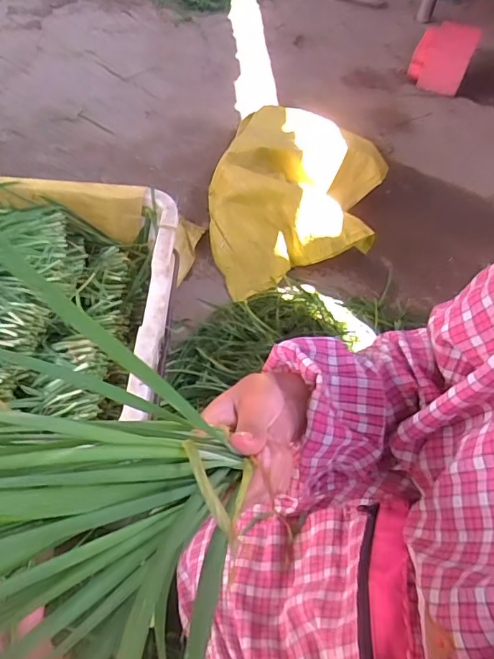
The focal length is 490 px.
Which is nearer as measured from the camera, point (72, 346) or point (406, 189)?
point (72, 346)

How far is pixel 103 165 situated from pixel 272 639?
1.327 m

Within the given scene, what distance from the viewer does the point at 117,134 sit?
1481 mm

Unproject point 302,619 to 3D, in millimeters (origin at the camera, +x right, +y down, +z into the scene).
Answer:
(41, 215, 371)

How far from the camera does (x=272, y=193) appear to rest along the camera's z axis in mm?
1138

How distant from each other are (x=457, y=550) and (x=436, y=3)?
2769 millimetres

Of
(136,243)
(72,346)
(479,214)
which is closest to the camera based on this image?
(72,346)

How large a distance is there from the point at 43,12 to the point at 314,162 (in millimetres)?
1453

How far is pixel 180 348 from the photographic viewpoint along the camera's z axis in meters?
1.014

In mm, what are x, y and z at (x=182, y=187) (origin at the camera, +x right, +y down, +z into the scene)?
(-185, -406, 1375)

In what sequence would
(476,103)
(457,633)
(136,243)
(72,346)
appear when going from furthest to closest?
(476,103) → (136,243) → (72,346) → (457,633)

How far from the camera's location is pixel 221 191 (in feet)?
3.881

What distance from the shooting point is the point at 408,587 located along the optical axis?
33.4 cm

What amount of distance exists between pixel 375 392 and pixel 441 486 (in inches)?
3.02

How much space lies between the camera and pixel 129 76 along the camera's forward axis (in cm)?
167.6

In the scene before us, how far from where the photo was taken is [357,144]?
1280 mm

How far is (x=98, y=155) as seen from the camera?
4.639ft

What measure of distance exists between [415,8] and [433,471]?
269.9cm

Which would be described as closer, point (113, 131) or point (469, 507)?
point (469, 507)

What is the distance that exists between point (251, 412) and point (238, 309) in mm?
792

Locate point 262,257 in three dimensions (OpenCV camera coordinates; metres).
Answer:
(0.035, -0.170, 1.148)

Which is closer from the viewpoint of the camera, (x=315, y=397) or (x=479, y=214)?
(x=315, y=397)

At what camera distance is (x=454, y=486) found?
297mm
